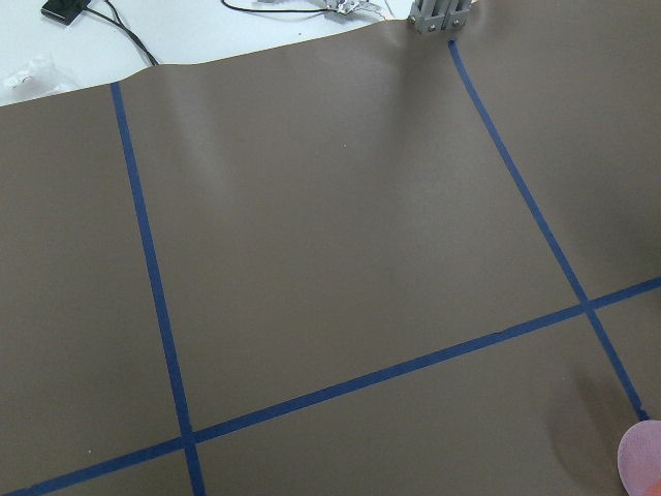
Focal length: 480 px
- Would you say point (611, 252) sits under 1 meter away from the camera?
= yes
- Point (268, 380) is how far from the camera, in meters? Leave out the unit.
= 0.440
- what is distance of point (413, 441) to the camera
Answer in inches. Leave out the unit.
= 16.8
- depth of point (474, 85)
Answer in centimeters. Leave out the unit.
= 57.4
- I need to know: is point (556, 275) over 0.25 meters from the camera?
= yes
